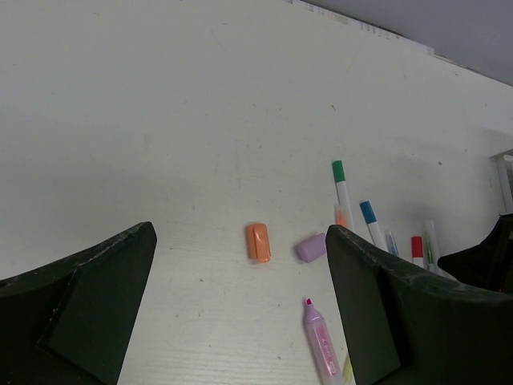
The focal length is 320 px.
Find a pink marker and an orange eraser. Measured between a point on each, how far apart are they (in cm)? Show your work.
Pink marker: pixel (316, 326), depth ≈ 35.9 cm
Orange eraser: pixel (257, 236), depth ≈ 36.2 cm
Gap across the image ≈ 12.4 cm
Depth gap = 36.2 − 35.9 = 0.3 cm
Straight-line distance = √(gap across the image² + depth gap²) = √(12.4² + 0.3²) = 12.4 cm
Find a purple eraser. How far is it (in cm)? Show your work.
Pixel: (310, 249)
Opposite edges: (308, 238), (318, 257)
Size in the image = √((318 − 308)² + (257 − 238)²) = 21 px
True size ≈ 2.6 cm
Depth = focal length × true size ÷ size in the image = 320 × 2.6 ÷ 21 = 39.6 cm
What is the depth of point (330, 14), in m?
0.53
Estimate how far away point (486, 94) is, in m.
0.60
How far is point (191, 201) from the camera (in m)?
0.36
